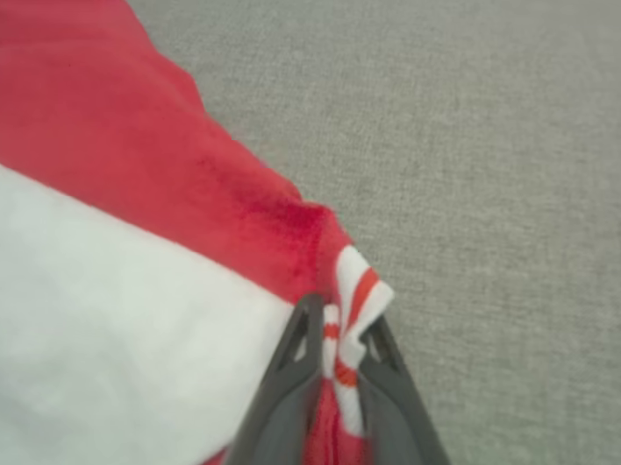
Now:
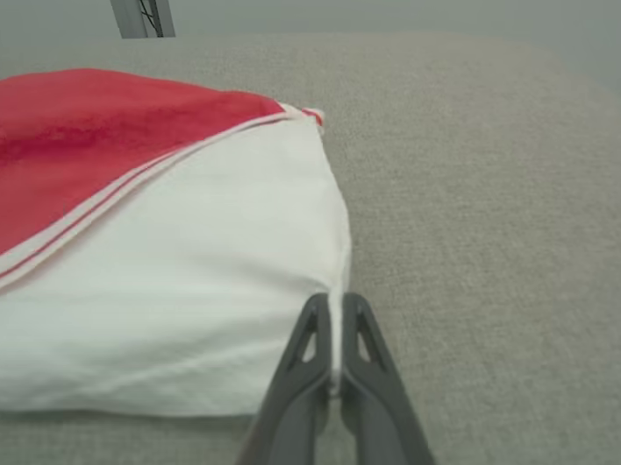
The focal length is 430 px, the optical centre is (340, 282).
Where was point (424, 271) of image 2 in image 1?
out of view
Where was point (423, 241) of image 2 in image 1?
out of view
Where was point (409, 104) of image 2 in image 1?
out of view
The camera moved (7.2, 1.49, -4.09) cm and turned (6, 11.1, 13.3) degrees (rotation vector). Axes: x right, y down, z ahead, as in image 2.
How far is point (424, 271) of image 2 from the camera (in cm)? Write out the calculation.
In image 1: out of view, so can't triangulate
Depth by eye ~ 16.6 cm
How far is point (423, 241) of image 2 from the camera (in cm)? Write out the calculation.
In image 1: out of view, so can't triangulate
Depth by eye ~ 17.7 cm
